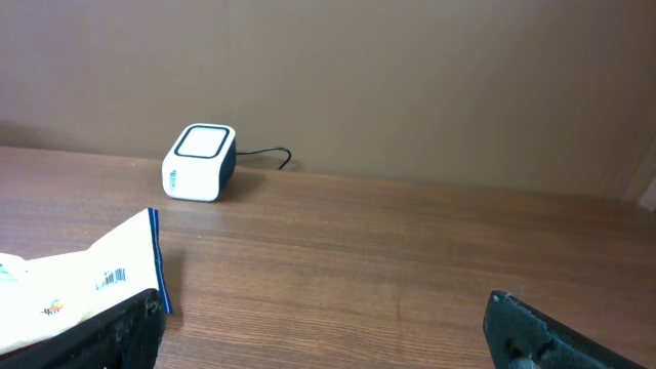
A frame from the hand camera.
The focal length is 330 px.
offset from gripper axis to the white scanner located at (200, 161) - left 0.189 meters, then down 0.105 meters
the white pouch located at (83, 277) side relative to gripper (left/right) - left
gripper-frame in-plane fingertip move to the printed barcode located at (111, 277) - left 0.216 meters, then down 0.152 meters
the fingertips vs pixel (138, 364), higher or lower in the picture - higher
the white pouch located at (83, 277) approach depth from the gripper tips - 0.195 meters
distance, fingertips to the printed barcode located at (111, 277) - 0.325 meters
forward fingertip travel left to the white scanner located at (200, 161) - 0.392 meters
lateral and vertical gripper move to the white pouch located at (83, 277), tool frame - left 0.250 meters, then down 0.158 meters
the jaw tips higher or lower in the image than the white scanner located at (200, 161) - lower
